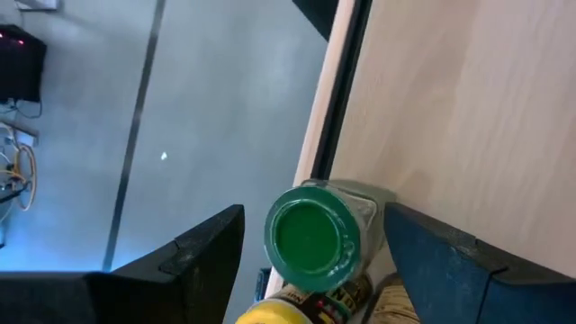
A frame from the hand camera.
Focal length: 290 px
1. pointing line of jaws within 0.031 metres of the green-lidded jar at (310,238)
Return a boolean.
True
